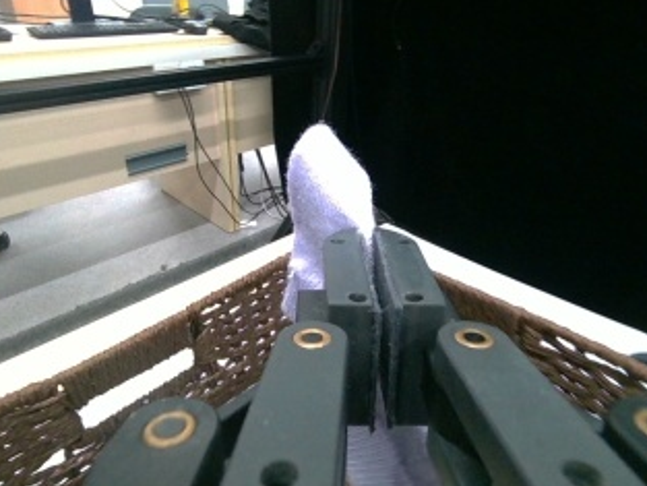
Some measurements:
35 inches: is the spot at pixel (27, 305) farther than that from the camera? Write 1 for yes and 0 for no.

1

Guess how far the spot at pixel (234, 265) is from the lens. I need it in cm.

56.6 centimetres.

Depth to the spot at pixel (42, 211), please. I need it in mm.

1921 millimetres.

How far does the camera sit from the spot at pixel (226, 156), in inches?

65.5 inches.

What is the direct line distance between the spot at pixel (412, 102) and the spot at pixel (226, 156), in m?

0.695 metres.

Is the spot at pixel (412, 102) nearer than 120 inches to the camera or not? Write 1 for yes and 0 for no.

1

